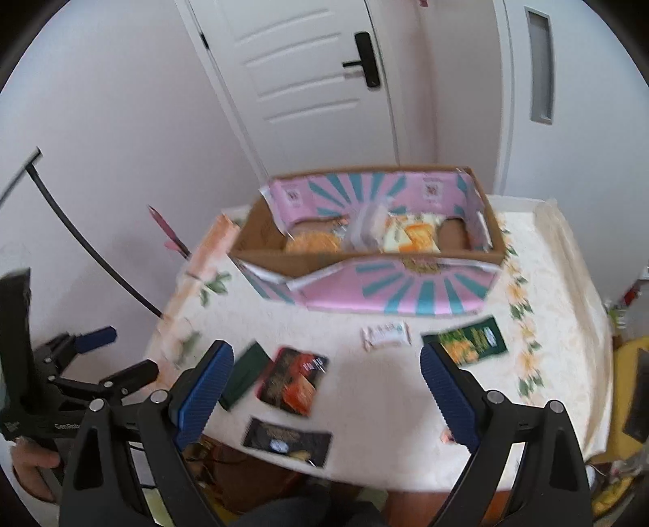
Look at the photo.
The depth of the spot at pixel (426, 443) is nineteen centimetres.
The depth of the spot at pixel (261, 381) is twenty-seven centimetres.
The depth of the spot at pixel (259, 151) is one hundred eighteen centimetres.
The depth of the spot at pixel (452, 354) is twenty-three centimetres.
